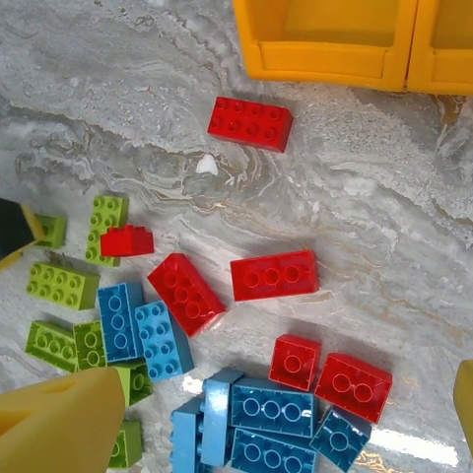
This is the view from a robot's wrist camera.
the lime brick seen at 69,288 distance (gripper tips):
32.6 cm
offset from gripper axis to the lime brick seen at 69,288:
left by 19.8 cm, then down by 12.1 cm
